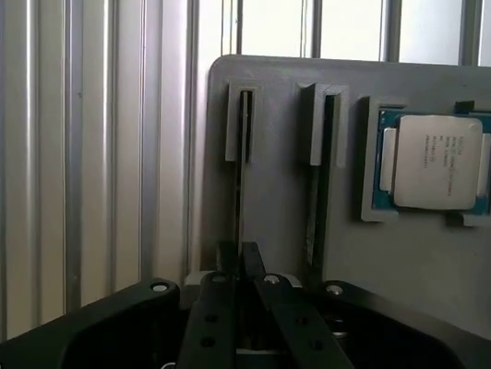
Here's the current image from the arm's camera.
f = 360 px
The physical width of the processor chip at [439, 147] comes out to 38 mm.
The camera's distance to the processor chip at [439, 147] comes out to 161 mm.
